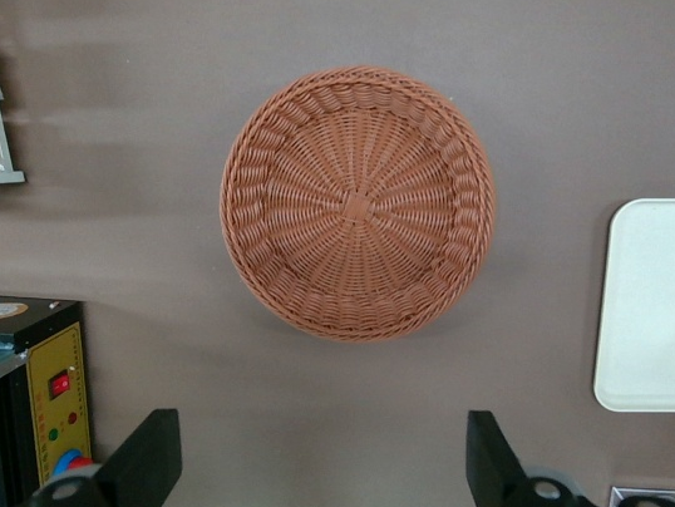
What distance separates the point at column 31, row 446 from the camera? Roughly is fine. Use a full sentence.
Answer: The distance from the camera to the point at column 31, row 446 is 55 cm.
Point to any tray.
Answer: column 661, row 316
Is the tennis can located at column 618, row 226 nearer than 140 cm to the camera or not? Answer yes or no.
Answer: The camera can't see the tennis can from here.
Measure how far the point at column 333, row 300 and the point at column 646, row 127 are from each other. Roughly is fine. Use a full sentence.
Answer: The real-world distance between the point at column 333, row 300 and the point at column 646, row 127 is approximately 40 cm.
